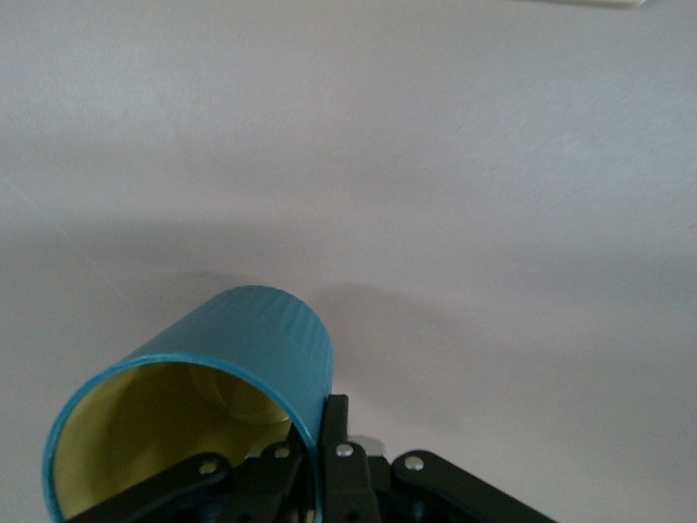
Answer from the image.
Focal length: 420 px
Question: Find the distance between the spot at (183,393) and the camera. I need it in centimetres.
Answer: 21.0 centimetres or so.

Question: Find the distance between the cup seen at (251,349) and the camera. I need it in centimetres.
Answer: 13.6 centimetres or so.

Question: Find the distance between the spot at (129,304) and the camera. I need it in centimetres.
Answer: 29.5 centimetres or so.

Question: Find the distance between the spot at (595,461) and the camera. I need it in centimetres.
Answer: 29.9 centimetres or so.

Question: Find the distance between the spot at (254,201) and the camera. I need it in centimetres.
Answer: 27.5 centimetres or so.

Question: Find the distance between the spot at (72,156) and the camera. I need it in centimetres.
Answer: 27.8 centimetres or so.

